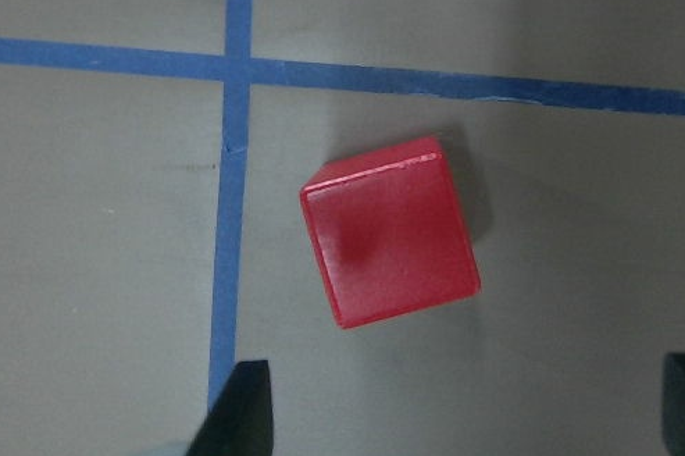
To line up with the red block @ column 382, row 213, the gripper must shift left.
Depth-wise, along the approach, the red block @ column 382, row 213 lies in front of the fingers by 4.9cm.
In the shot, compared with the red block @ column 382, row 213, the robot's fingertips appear lower.
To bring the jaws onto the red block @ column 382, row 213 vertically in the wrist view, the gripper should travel 2.9cm up.
